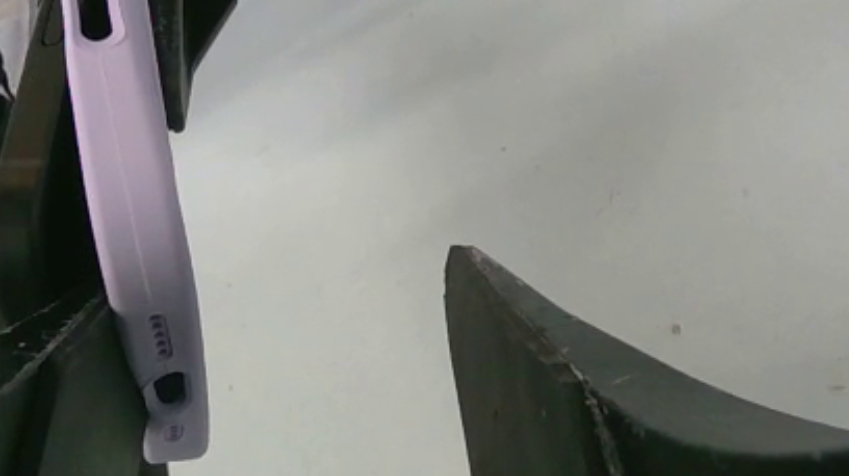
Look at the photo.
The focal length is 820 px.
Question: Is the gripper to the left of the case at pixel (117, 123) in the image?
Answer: No.

